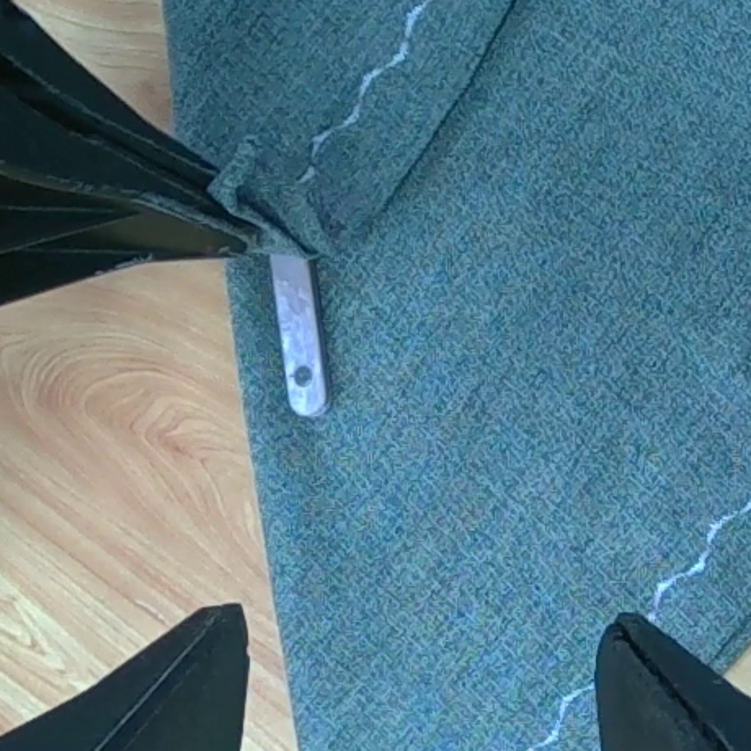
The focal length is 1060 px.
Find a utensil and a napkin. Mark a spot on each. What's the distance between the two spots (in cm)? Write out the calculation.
Utensil: at (301, 337), depth ≈ 32.1 cm
Napkin: at (663, 301), depth ≈ 28.5 cm
Difference in the image plane ≈ 10.2 cm
Depth difference = 32.1 − 28.5 = 3.6 cm
Distance = √(difference in the image plane² + depth difference²) = √(10.2² + 3.6²) = 10.8 cm
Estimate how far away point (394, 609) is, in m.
0.320
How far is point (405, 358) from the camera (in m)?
0.315
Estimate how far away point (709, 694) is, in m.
0.108
